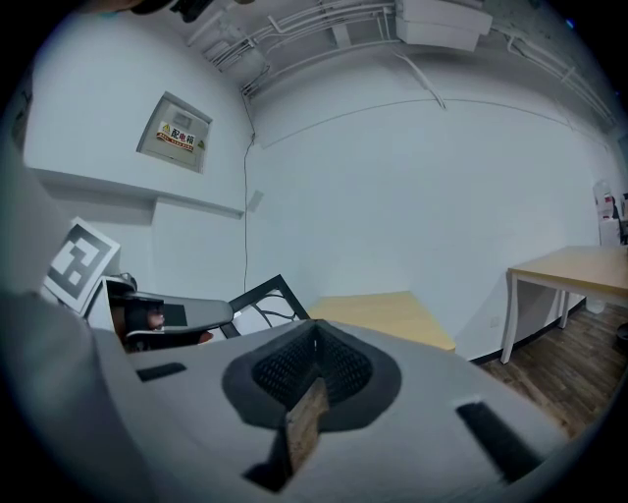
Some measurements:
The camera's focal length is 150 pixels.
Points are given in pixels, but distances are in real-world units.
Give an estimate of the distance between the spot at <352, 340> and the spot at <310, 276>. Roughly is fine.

99 centimeters

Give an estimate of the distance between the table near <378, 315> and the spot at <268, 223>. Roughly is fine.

103 centimeters

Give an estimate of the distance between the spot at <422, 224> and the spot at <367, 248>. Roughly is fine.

38 centimeters

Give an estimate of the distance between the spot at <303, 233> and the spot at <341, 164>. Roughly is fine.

57 centimeters

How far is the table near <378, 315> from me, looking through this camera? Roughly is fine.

59 centimeters

